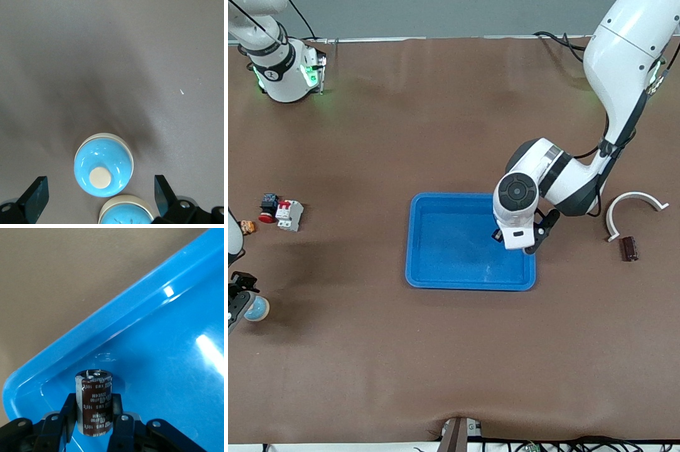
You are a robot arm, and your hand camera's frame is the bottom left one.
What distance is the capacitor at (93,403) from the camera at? roughly 13.4 cm
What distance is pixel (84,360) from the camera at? roughly 16.9 cm
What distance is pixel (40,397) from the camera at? roughly 18.1 cm
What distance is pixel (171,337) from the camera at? roughly 15.2 cm
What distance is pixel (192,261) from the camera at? roughly 11.1 cm
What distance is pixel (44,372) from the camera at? roughly 15.2 cm
